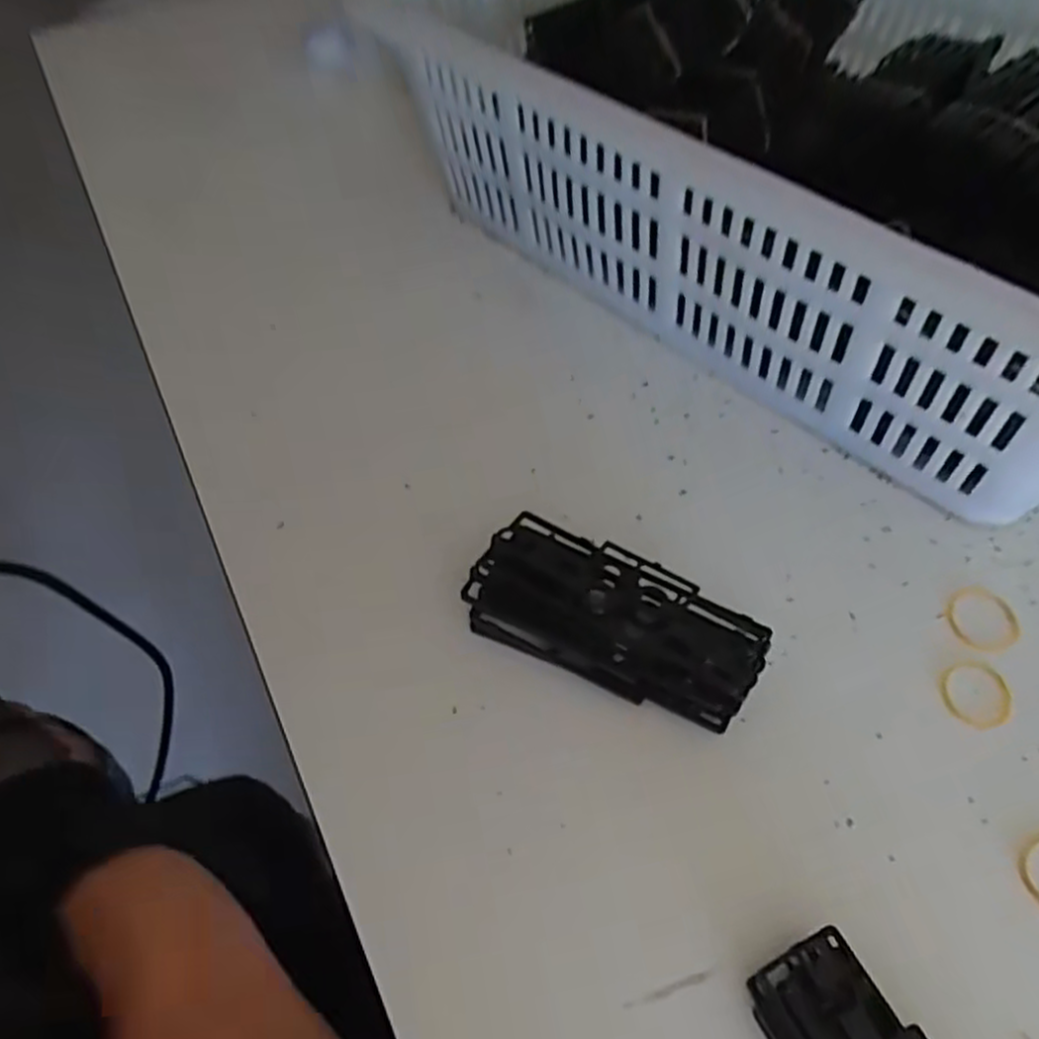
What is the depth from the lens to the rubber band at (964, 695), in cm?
33.5
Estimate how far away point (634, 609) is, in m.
0.328
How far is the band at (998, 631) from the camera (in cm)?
35.3
